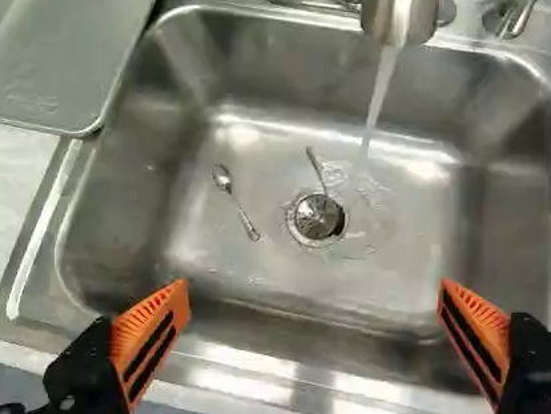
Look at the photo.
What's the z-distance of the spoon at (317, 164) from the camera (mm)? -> 591 mm.
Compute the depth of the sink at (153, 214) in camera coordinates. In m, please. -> 0.529 m.
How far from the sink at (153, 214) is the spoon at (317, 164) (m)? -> 0.293 m.
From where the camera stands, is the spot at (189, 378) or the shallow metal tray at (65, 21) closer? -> The spot at (189, 378).
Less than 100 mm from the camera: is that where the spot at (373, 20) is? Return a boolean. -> False
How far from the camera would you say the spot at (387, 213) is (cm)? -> 55.6 cm.
